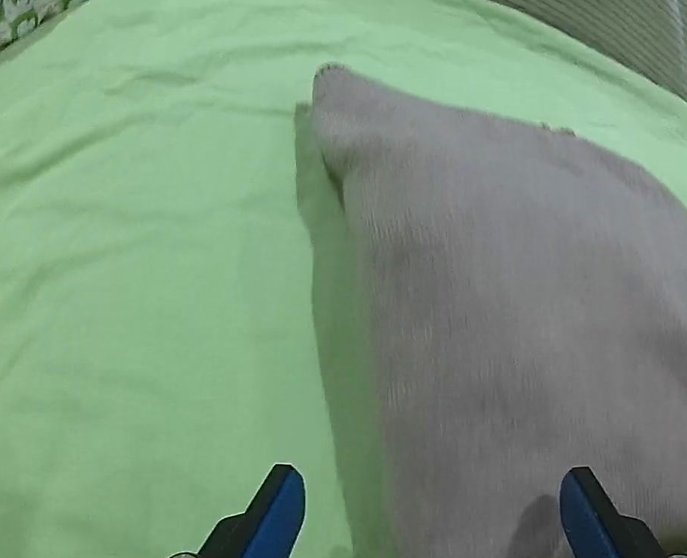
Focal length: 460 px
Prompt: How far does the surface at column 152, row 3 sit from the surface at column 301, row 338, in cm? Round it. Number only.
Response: 42

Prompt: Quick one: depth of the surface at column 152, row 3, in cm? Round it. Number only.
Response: 40

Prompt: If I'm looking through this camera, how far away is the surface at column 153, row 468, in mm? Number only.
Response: 148

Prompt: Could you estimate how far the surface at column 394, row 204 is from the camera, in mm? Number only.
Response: 195

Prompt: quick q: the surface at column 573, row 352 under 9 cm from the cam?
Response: no

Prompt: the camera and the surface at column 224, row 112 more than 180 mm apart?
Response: yes

